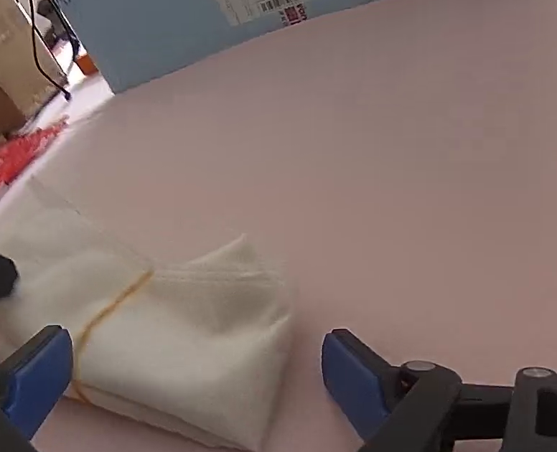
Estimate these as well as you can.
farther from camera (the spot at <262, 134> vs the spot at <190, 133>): the spot at <190, 133>
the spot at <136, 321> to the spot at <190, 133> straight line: 243 millimeters
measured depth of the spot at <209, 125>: 379 millimeters
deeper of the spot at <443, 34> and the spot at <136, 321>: the spot at <443, 34>
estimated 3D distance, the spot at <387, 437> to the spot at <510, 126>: 190 millimeters
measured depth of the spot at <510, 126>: 224 millimeters
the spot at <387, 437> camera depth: 72 millimeters
